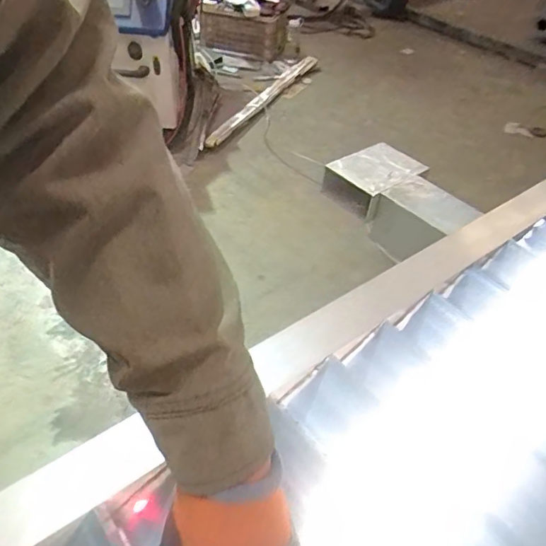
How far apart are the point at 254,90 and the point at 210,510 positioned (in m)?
2.58

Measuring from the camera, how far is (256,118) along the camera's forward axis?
2.49 meters

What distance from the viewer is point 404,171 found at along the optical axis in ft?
2.92

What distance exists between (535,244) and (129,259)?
0.57 metres

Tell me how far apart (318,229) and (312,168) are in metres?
0.47

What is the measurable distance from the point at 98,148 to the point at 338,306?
318mm

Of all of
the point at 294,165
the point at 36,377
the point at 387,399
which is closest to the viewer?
the point at 387,399

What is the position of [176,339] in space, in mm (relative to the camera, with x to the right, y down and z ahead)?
(-53, 37, 267)

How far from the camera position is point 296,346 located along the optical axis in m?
0.47

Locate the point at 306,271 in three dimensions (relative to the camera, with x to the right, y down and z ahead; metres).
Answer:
(0.115, -0.006, 1.668)

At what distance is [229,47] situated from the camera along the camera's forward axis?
2.69 meters

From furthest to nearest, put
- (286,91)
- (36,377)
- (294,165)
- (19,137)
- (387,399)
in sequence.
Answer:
(286,91) > (294,165) > (36,377) > (387,399) > (19,137)

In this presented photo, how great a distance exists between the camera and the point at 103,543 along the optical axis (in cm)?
34.5

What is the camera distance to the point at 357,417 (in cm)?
45.0

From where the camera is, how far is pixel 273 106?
2.51m

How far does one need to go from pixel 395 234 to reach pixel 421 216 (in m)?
0.07

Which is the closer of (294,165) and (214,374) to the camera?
(214,374)

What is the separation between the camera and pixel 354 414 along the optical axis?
45.1 centimetres

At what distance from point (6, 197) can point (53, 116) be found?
53mm

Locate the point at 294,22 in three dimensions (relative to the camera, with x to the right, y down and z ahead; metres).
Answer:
(0.118, -1.372, 2.665)

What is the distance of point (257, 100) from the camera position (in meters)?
2.42

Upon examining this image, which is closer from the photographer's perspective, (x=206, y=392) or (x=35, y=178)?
(x=35, y=178)

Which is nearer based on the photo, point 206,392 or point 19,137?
point 19,137
